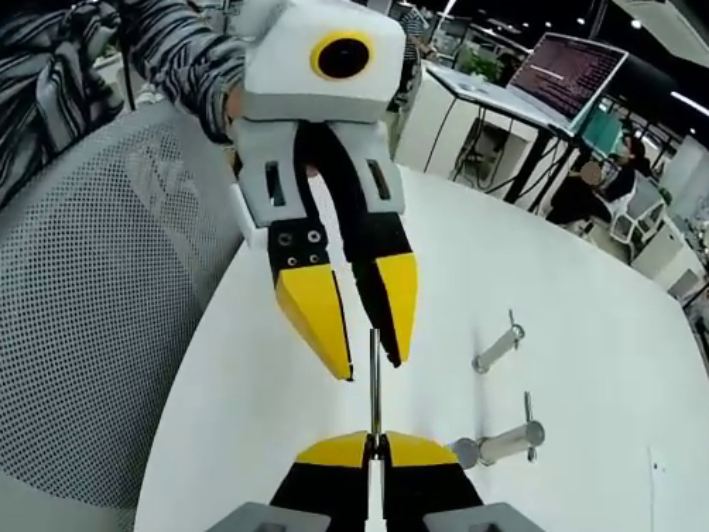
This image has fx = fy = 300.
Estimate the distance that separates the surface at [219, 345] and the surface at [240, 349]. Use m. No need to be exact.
Roughly 0.02 metres.
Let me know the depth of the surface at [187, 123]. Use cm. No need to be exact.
Depth: 23 centimetres.
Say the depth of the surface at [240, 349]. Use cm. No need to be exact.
The camera is 22 centimetres from the surface at [240, 349].
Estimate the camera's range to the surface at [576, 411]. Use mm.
Somewhere near 228 millimetres.
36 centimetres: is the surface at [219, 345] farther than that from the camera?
No
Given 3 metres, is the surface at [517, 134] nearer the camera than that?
Yes
